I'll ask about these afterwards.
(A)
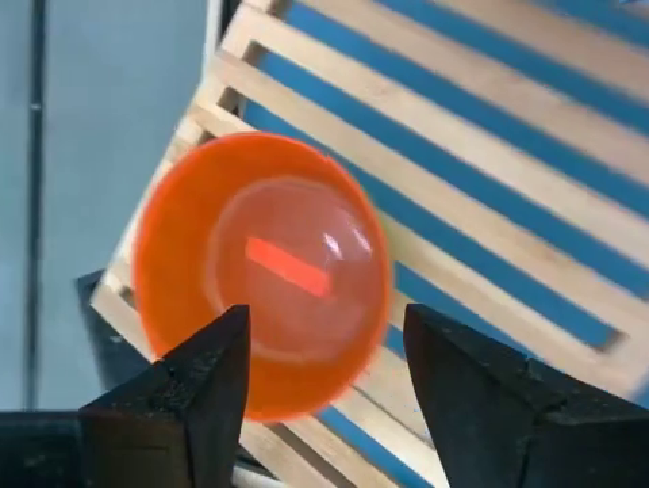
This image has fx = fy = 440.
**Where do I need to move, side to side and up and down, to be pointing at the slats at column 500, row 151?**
Move 8.6 cm right and 2.9 cm up to align with the slats at column 500, row 151.

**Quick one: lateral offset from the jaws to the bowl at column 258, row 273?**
Probably 2.5 cm left.

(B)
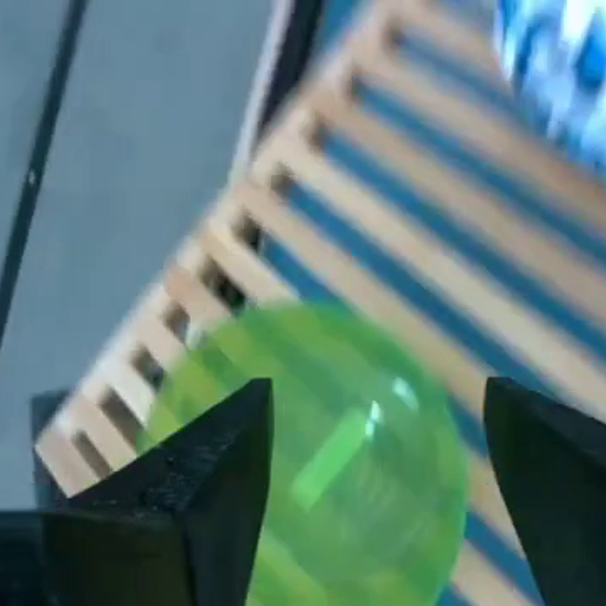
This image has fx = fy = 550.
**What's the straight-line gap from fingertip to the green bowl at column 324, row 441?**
Looks like 11.3 cm.

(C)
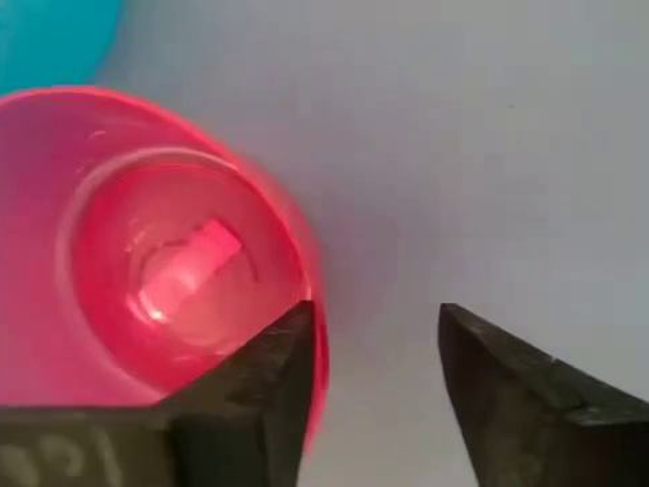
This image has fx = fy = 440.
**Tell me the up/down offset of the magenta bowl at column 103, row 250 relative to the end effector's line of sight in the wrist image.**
You need 0.6 cm up.

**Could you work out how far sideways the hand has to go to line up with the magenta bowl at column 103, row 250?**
Looks like 8.5 cm left.

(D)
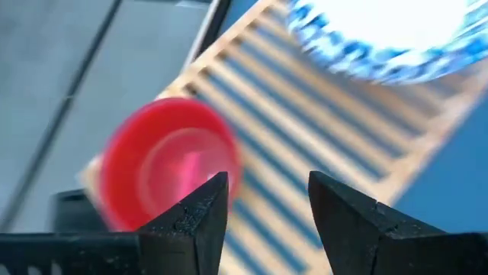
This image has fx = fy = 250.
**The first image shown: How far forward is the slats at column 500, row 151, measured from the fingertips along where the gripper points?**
Roughly 10.3 cm ahead of the tips.

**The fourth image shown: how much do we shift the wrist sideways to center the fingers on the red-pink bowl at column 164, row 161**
Estimate: 9.2 cm left.

